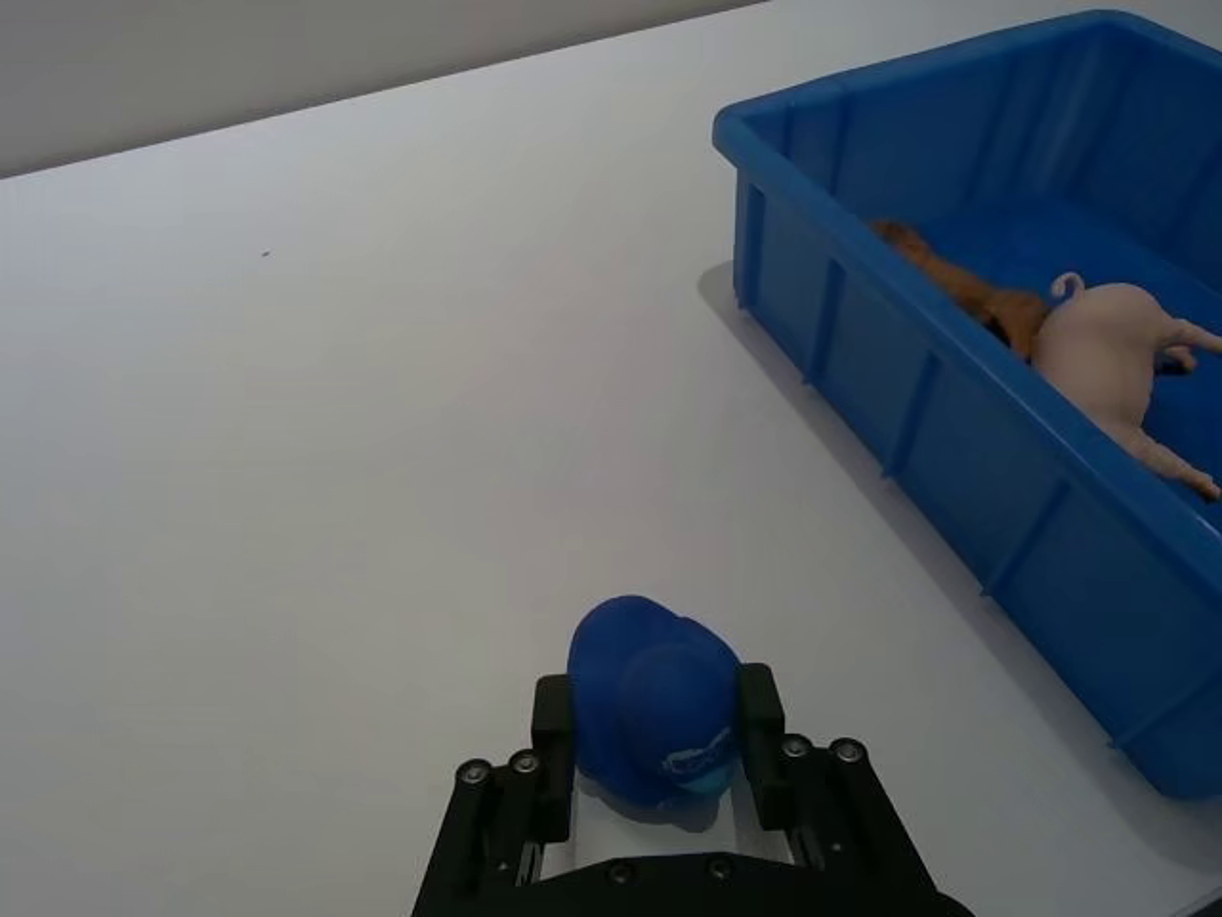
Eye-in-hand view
- Give me the depth of the blue cap. I need it in millimeters. Leave out the unit.
= 148
- How wide must the gripper open to fit around the blue cap (millimeters)? Leave out the unit.
= 36
- How far from the camera would you say the box is (millimeters)? Leave out the unit.
= 216
